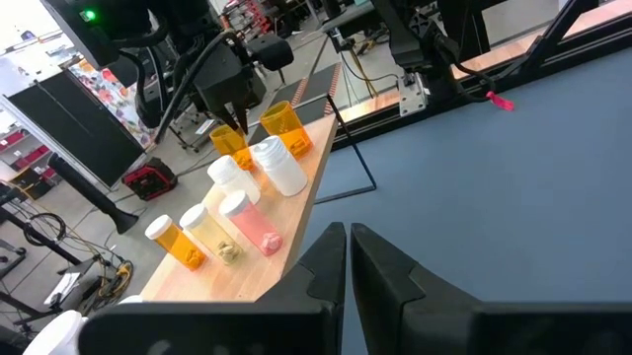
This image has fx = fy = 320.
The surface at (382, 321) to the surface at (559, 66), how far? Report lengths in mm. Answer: 615 millimetres
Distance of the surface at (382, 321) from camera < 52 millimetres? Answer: No
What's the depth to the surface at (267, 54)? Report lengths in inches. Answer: 14.3 inches
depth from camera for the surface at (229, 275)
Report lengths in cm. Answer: 29.6 centimetres
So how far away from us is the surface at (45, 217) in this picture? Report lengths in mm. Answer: 2584 millimetres
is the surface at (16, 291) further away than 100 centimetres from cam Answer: Yes
